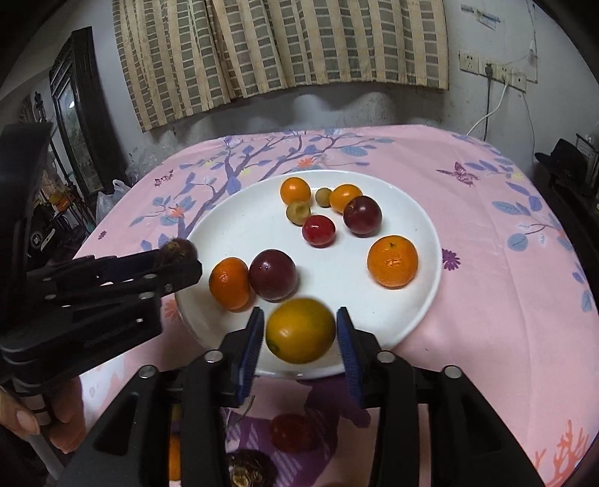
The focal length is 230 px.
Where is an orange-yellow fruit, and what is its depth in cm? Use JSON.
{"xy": [344, 193], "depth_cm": 24.6}
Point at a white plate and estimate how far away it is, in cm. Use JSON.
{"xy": [250, 222], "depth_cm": 28.3}
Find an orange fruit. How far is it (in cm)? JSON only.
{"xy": [392, 261], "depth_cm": 17.2}
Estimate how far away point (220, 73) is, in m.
0.59
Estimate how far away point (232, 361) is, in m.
0.07
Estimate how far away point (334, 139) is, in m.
0.41
